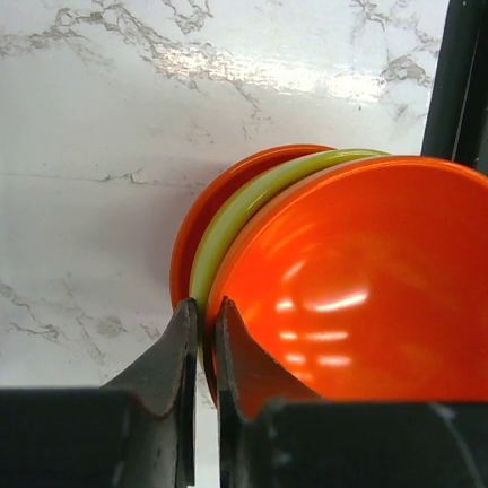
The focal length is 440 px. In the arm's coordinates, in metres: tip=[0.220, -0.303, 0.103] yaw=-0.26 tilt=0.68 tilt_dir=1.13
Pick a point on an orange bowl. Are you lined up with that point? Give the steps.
Orange bowl: pixel (386, 279)
Going straight down, the gripper lands at: (186, 252)
Offset right in the image ≈ 0.076 m
Offset up in the image ≈ 0.001 m
Image right, in the arm's axes = (cos(yaw), sin(yaw)) = (cos(-0.26), sin(-0.26)) = (0.966, -0.257)
Image up, in the arm's axes = (-sin(yaw), cos(yaw)) = (0.257, 0.966)
Move = offset right · image right + offset up · image up = 0.076 · (0.966, -0.257) + 0.001 · (0.257, 0.966) = (0.074, -0.019) m
Target = tip + move = (0.220, -0.303) + (0.074, -0.019) = (0.294, -0.322) m
Distance to move = √(0.074² + (-0.019)²) = 0.076 m
Lined up (within 0.02 m)? 0.076 ≥ 0.02, so no
